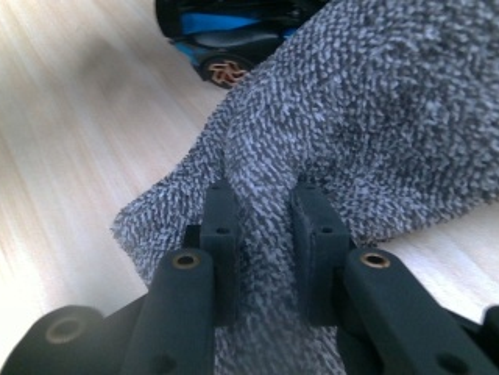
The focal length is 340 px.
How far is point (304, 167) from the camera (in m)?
0.093
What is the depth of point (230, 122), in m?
0.101
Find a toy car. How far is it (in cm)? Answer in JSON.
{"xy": [228, 33], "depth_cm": 13.1}
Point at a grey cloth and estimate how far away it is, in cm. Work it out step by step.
Position in the image: (398, 110)
Edges: (271, 56), (424, 225)
Size in pixels = sqrt((424 - 271)^2 + (225 - 56)^2) = 228 px
Real size ≈ 6.2 cm
Distance = focal length * real size / size in pixels = 340 * 6.2 / 228 = 9.2 cm
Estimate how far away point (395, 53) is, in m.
0.082
